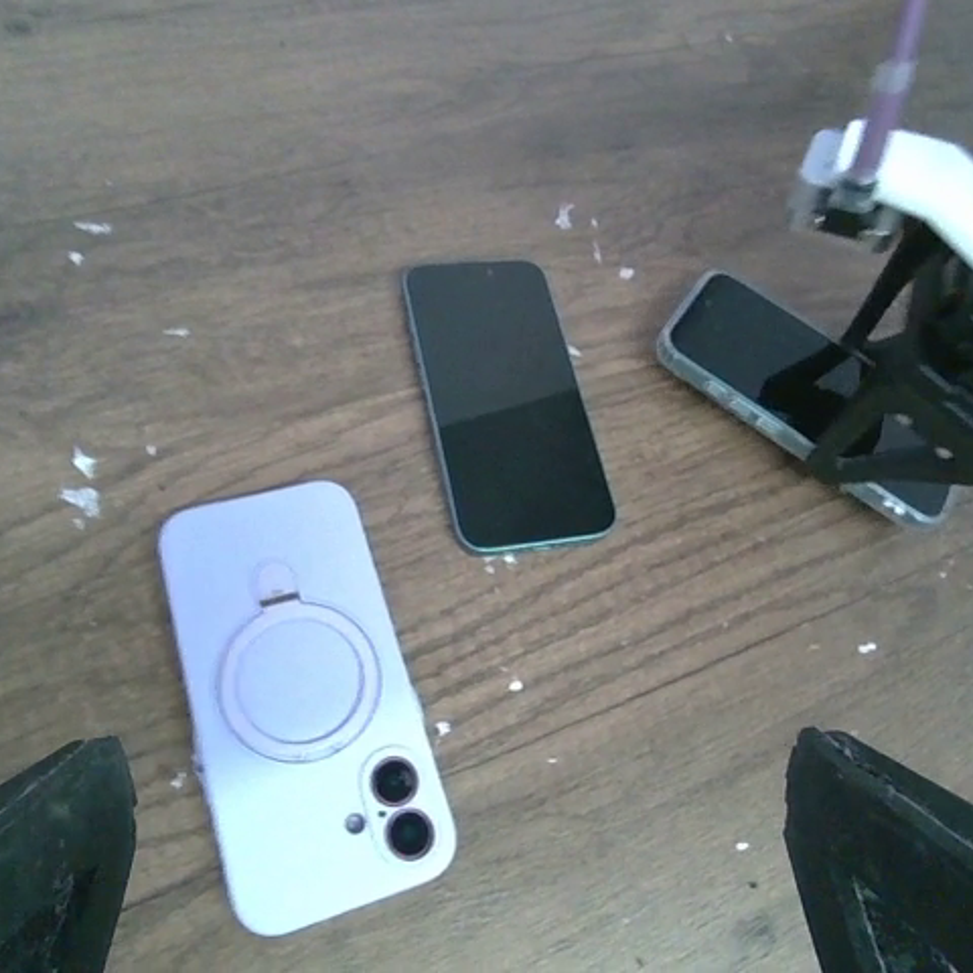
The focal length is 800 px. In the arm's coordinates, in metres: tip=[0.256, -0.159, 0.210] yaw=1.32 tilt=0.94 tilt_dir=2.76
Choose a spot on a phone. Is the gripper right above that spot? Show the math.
Phone: pixel (313, 751)
Spot straight below the gripper: (358, 871)
Offset right in the image ≈ -0.017 m
Offset up in the image ≈ 0.037 m
Image right, in the arm's axes = (cos(yaw), sin(yaw)) = (cos(1.32), sin(1.32)) = (0.248, 0.969)
Image up, in the arm's axes = (-sin(yaw), cos(yaw)) = (-0.969, 0.248)
Move = offset right × image right + offset up × image up = -0.017 × (0.248, 0.969) + 0.037 × (-0.969, 0.248) = (-0.040, -0.007) m
Goal = tip + move = (0.256, -0.159) + (-0.040, -0.007) = (0.216, -0.166) m
Length of the move = √((-0.040)² + (-0.007)²) = 0.041 m
Lined up (within 0.02 m)? 0.041 ≥ 0.02, so no
